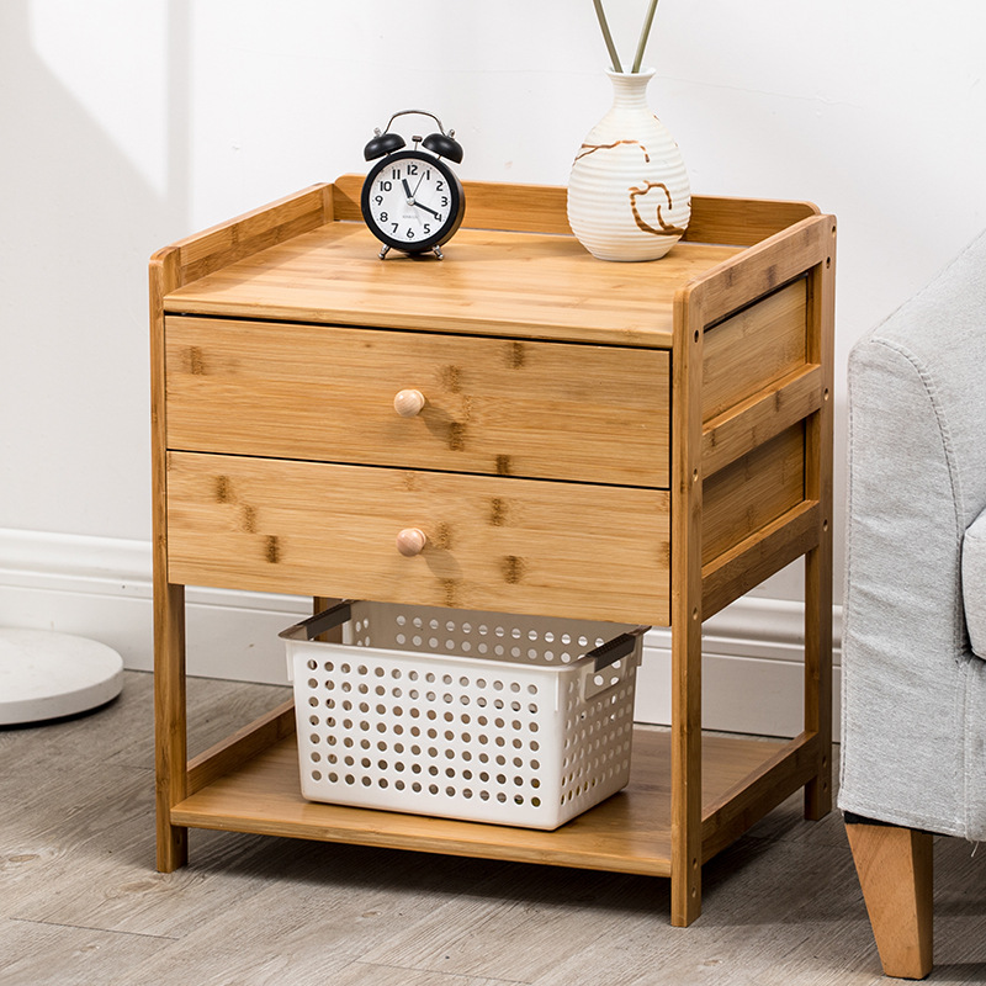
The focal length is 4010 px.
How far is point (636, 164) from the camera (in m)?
3.217
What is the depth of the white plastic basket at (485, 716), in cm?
317.4
